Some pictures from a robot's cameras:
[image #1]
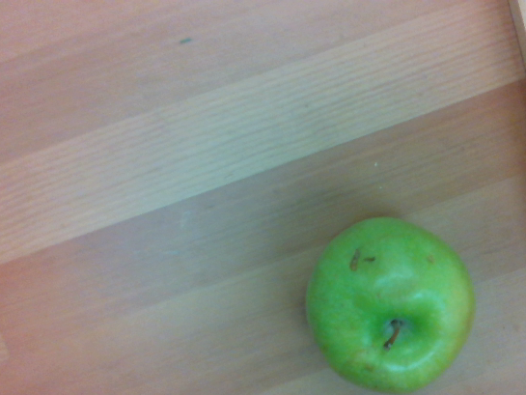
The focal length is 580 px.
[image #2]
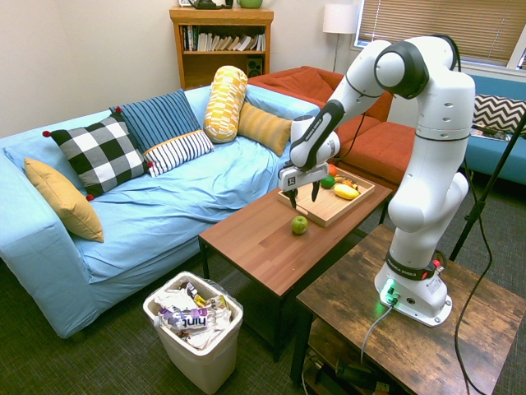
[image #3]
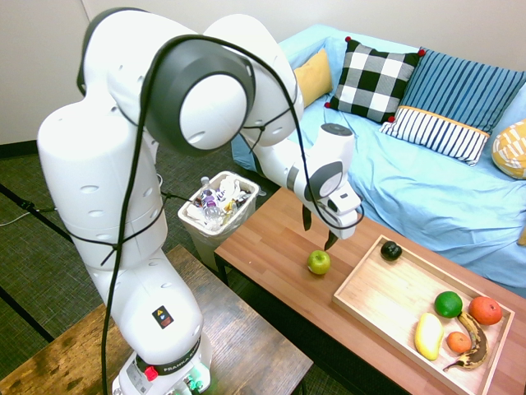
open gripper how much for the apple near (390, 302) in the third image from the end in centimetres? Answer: 6.4
